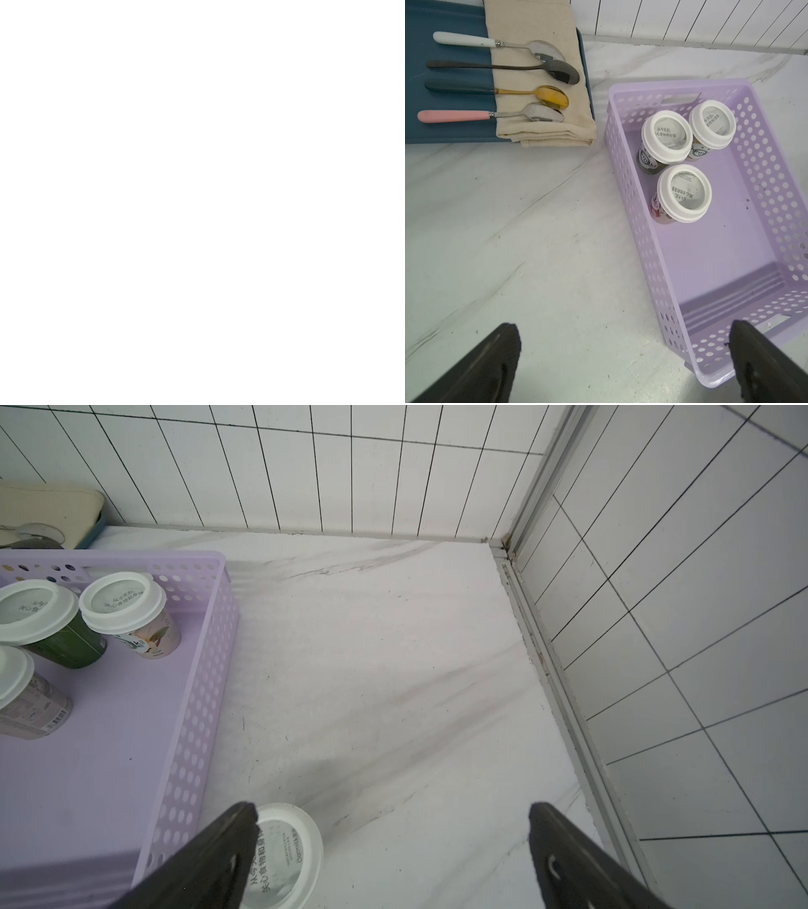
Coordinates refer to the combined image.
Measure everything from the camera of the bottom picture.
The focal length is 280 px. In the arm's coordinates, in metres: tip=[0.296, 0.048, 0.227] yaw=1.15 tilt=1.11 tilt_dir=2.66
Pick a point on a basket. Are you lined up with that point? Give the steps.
Basket: at (187, 766)
Going straight down, the gripper lands at: (368, 859)
Gap right in the picture ≈ -0.163 m
Gap up in the picture ≈ 0.058 m
Picture right, in the arm's axes = (cos(yaw), sin(yaw)) = (cos(1.15), sin(1.15)) = (0.408, 0.913)
Picture up, in the arm's axes = (-sin(yaw), cos(yaw)) = (-0.913, 0.408)
Move = gap right × picture right + gap up × picture up = -0.163 × (0.408, 0.913) + 0.058 × (-0.913, 0.408) = (-0.119, -0.125) m
Target = tip + move = (0.296, 0.048) + (-0.119, -0.125) = (0.177, -0.077) m
Length of the move = √((-0.119)² + (-0.125)²) = 0.173 m
Lined up (within 0.02 m)? 0.173 ≥ 0.02, so no
